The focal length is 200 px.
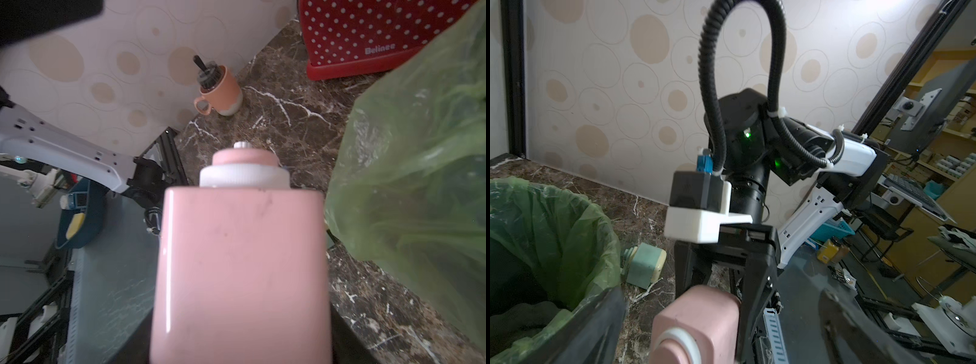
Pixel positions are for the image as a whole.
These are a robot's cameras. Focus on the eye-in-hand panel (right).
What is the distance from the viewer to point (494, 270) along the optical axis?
243 mm

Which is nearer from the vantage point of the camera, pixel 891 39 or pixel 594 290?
pixel 594 290

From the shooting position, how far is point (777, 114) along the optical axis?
20.7cm

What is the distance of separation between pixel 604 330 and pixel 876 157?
18.71 inches

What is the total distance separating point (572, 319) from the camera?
2.72 inches

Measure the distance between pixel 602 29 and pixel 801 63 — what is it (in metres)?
0.552

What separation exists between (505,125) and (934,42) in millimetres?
1241

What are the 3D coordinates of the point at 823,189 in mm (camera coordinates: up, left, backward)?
(-17, -201, -474)

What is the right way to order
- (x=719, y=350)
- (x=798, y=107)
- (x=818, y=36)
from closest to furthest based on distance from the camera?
(x=719, y=350) → (x=818, y=36) → (x=798, y=107)

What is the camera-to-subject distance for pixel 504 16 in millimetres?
461

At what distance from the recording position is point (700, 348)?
134 mm

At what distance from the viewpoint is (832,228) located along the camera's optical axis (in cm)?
87.4

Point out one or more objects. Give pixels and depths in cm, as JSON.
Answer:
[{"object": "green bag", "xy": [524, 221], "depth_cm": 24.4}, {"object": "pink sharpener", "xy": [699, 327], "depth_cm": 13.9}]

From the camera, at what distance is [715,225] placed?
5.67 inches

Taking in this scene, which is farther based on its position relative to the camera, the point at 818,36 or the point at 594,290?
the point at 818,36

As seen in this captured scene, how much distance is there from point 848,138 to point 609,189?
67.3 centimetres

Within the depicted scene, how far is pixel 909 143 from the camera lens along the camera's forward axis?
23.81 inches

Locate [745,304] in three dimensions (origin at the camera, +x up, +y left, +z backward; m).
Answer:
(-0.098, -0.009, -0.173)
